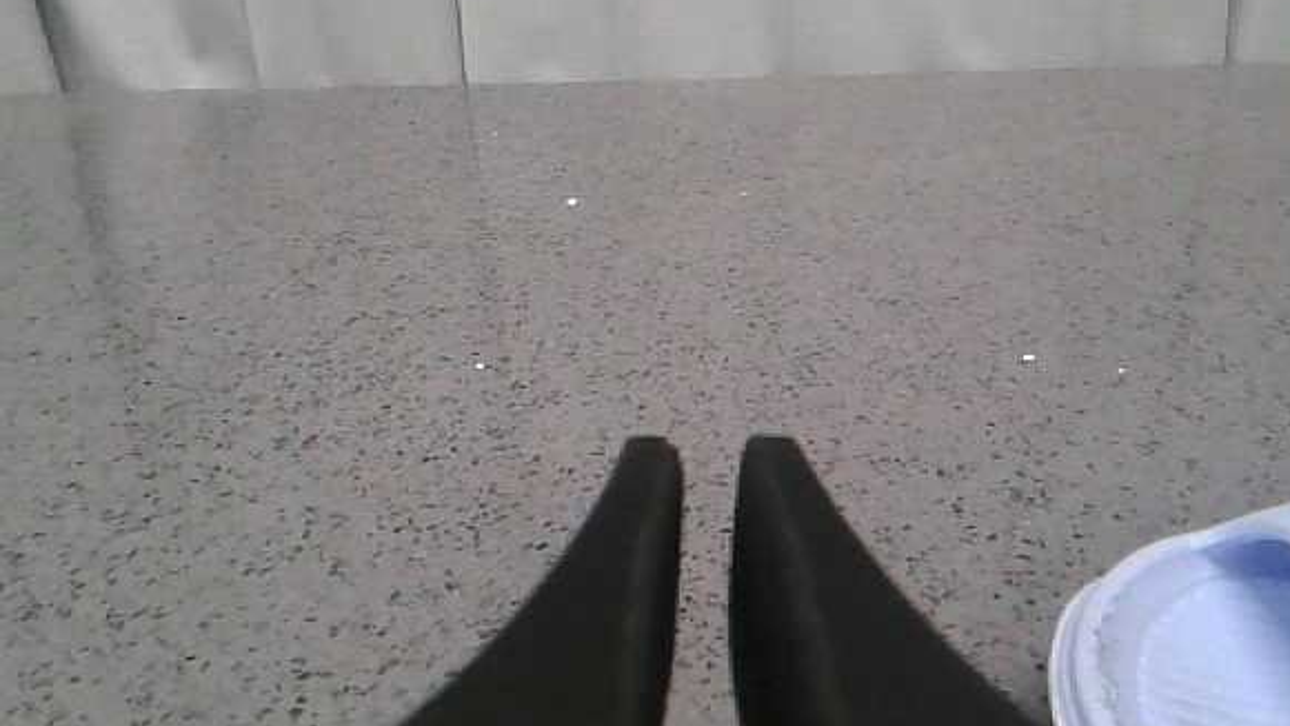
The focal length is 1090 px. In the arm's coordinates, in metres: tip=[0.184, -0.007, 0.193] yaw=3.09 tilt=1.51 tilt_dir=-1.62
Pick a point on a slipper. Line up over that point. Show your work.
Slipper: pixel (1251, 647)
Spot straight below the gripper: below the image
Gap right in the image ≈ 0.096 m
Gap up in the image ≈ 0.057 m
Image right, in the arm's axes = (cos(yaw), sin(yaw)) = (cos(3.09), sin(3.09)) = (-0.999, 0.052)
Image up, in the arm's axes = (-sin(yaw), cos(yaw)) = (-0.052, -0.999)
Move = gap right · image right + gap up · image up = 0.096 · (-0.999, 0.052) + 0.057 · (-0.052, -0.999) = (-0.099, -0.052) m
Goal = tip + move = (0.184, -0.007) + (-0.099, -0.052) = (0.085, -0.059) m
Length of the move = √((-0.099)² + (-0.052)²) = 0.112 m
Lined up before the move (within 0.02 m)? 0.112 ≥ 0.02, so no
